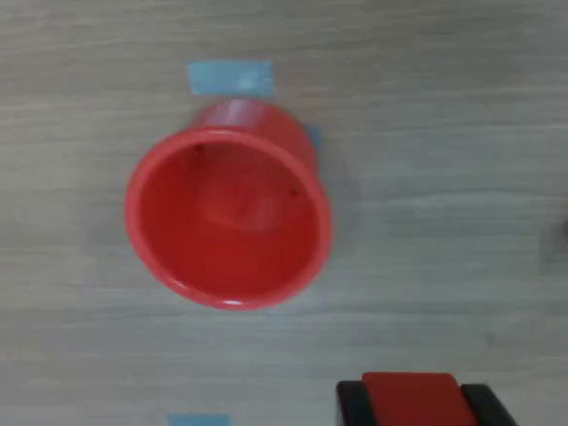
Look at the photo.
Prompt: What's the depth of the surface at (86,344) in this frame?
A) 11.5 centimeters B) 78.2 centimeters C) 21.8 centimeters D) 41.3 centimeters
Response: D

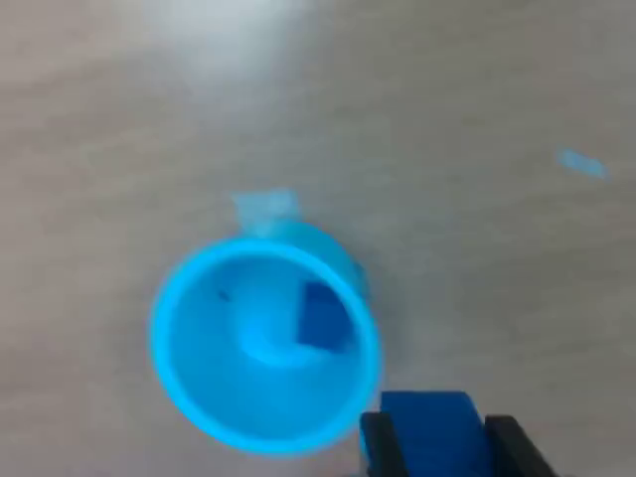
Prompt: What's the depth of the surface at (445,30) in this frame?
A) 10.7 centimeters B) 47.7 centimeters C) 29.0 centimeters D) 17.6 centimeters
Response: C

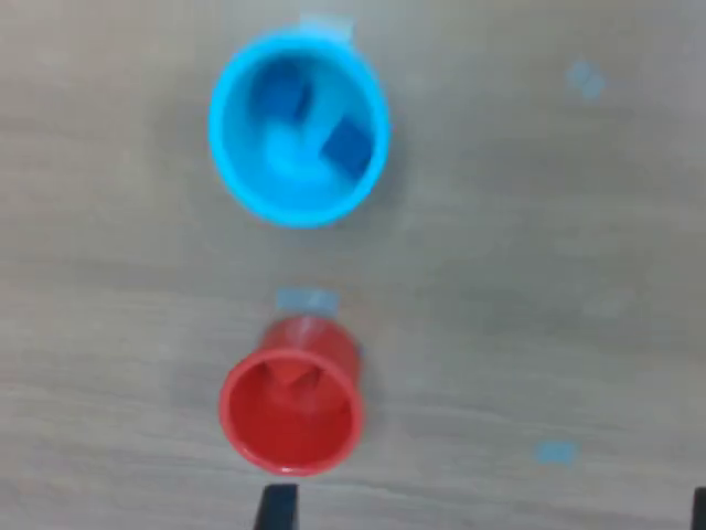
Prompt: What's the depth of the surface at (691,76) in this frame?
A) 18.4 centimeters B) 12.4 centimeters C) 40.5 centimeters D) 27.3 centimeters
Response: C

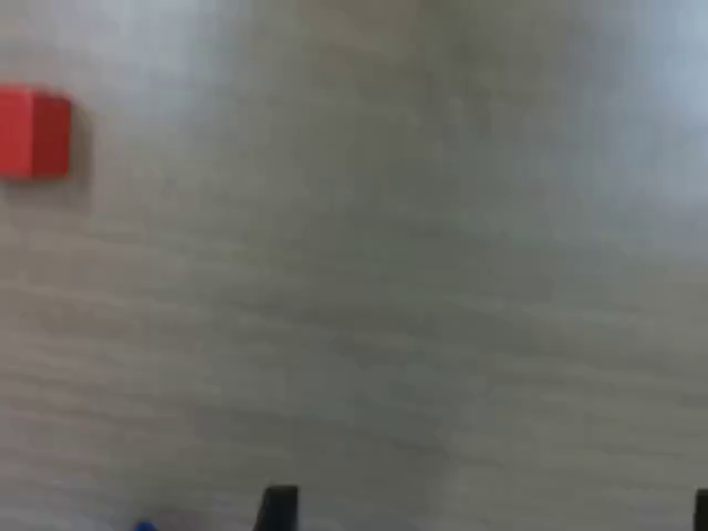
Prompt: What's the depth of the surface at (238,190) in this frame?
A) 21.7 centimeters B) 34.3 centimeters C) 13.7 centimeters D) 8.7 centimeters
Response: A

